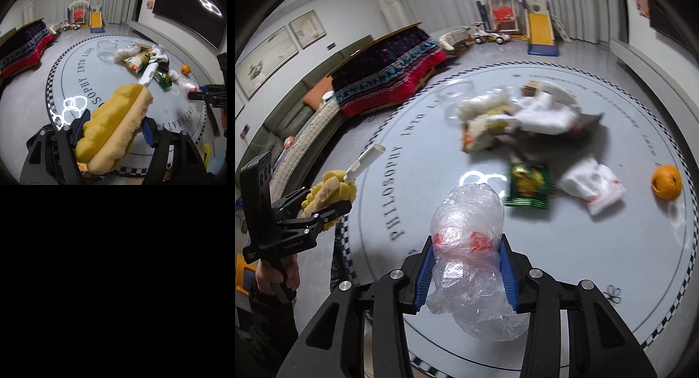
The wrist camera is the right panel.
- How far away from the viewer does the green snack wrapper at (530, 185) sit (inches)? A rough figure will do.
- That's 8 inches.
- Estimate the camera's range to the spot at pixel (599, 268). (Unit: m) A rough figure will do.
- Roughly 0.15 meters.
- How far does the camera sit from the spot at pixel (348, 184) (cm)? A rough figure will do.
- Around 17 centimeters.
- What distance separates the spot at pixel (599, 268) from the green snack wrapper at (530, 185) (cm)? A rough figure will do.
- approx 13 centimeters
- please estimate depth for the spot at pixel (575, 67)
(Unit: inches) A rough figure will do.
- About 46 inches from the camera.
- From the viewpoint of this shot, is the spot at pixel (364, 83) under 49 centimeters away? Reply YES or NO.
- NO
